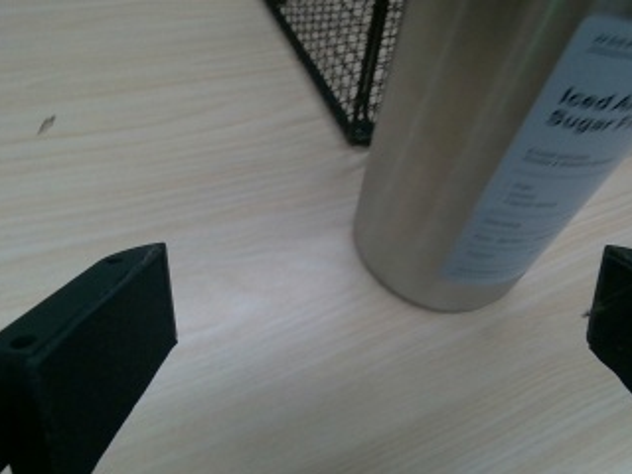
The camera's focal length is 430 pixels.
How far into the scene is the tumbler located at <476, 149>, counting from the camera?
Approximately 12.6 centimetres.
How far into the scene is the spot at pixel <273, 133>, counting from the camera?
Approximately 26.0 centimetres.
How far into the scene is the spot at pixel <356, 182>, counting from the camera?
Approximately 23.9 centimetres.
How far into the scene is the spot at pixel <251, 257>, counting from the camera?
Approximately 20.5 centimetres.
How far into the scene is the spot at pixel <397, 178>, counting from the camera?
Approximately 15.7 centimetres.
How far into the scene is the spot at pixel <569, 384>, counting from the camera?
Approximately 17.5 centimetres.
